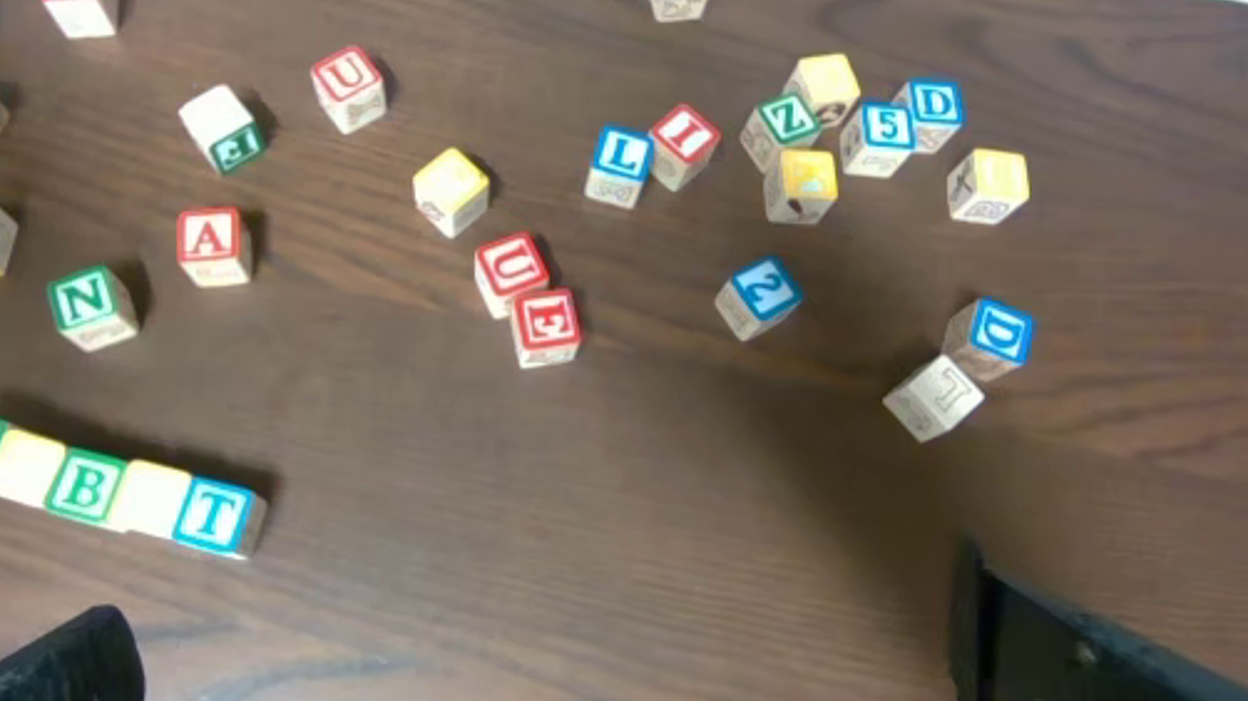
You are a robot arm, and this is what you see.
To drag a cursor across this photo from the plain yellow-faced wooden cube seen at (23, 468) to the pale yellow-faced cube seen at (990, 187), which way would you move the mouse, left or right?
Right.

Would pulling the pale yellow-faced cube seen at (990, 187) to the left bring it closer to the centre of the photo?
Yes.

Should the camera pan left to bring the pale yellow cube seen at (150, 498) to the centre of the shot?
Yes.

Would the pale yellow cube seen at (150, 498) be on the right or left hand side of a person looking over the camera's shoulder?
Left.

